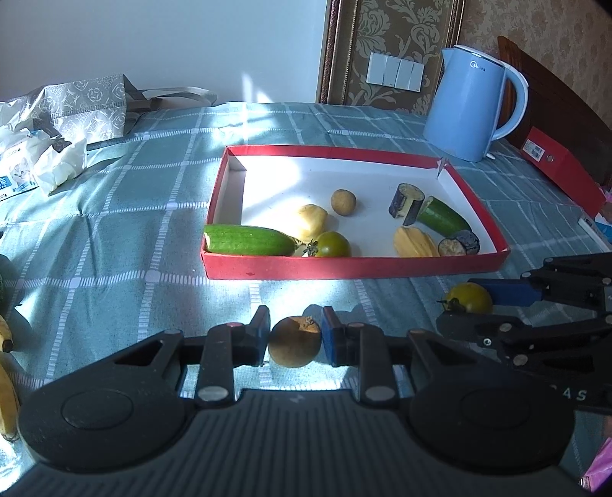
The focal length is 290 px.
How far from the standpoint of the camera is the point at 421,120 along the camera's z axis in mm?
629

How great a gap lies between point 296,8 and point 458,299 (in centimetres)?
73.9

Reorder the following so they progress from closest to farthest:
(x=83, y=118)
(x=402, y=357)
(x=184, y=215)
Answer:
(x=402, y=357)
(x=184, y=215)
(x=83, y=118)

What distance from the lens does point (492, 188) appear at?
0.43 meters

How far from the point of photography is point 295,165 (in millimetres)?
364

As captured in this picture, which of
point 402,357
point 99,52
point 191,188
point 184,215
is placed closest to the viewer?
point 402,357

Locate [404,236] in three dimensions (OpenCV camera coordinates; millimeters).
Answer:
(102, -7, 259)

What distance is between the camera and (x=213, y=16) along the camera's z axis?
20.60 inches

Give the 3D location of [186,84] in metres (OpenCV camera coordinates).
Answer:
(-0.299, -0.430, 0.644)

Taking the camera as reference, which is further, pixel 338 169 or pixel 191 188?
pixel 338 169

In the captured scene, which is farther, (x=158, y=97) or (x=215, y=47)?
(x=215, y=47)

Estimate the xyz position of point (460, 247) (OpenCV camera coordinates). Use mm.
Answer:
(161, 5, 248)

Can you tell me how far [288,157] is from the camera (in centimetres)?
35.9

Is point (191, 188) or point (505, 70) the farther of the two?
point (505, 70)

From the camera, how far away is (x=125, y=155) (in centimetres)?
38.0

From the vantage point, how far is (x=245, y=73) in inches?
26.19

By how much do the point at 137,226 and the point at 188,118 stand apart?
0.32m

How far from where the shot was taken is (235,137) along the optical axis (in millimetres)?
440

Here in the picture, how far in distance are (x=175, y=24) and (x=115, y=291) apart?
2.262 feet

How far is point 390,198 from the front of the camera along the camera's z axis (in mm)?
342

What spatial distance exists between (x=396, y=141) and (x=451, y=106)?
14.8 cm

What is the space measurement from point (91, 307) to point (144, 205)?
141 millimetres

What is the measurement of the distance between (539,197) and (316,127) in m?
0.51
